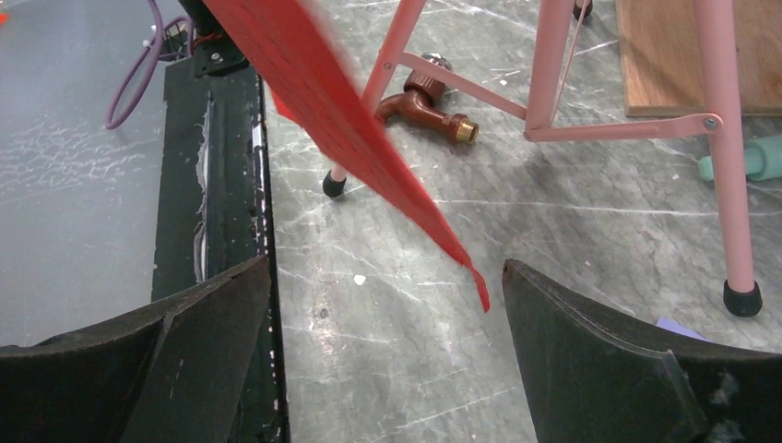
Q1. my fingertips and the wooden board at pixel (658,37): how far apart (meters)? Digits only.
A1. 0.392

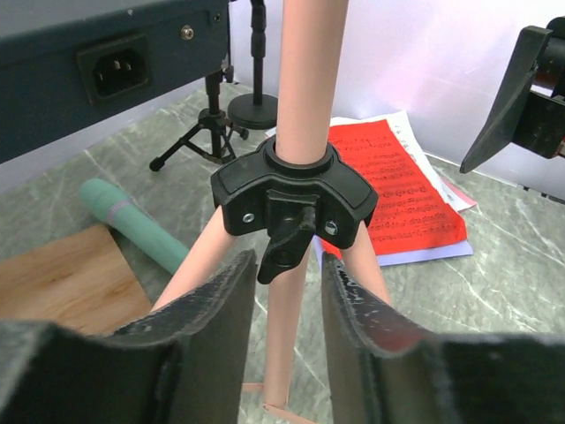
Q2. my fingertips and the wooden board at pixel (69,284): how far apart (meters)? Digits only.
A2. 0.353

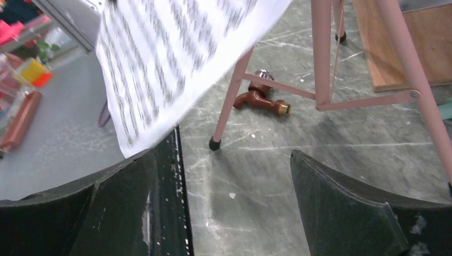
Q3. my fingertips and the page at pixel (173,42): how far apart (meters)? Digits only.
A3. 0.105

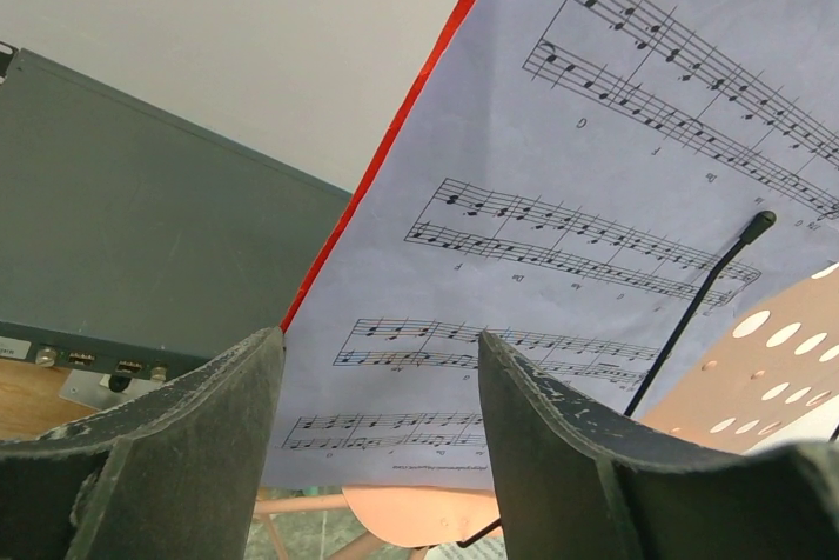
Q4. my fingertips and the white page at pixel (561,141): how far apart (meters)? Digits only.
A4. 0.073

